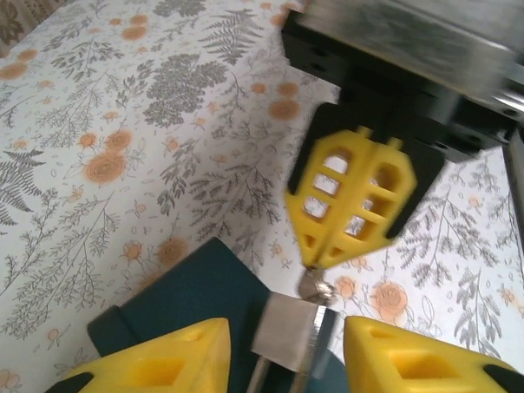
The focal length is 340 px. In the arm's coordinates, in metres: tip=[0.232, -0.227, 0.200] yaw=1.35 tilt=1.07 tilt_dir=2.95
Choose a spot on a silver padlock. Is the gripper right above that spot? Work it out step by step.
Silver padlock: pixel (293, 333)
Going straight down, the gripper lands at: (291, 361)
Gap right in the image: about 0.001 m
Gap up in the image: about 0.009 m
Image right, in the arm's axes = (cos(yaw), sin(yaw)) = (cos(1.35), sin(1.35)) = (0.219, 0.976)
Image up, in the arm's axes = (-sin(yaw), cos(yaw)) = (-0.976, 0.219)
Move = gap right * image right + gap up * image up = 0.001 * (0.219, 0.976) + 0.009 * (-0.976, 0.219) = (-0.009, 0.003) m
Goal = tip + move = (0.232, -0.227) + (-0.009, 0.003) = (0.223, -0.224) m
Length of the move = sqrt((-0.009)^2 + 0.003^2) = 0.009 m
Lined up (within 0.02 m)? 0.009 < 0.02, so yes
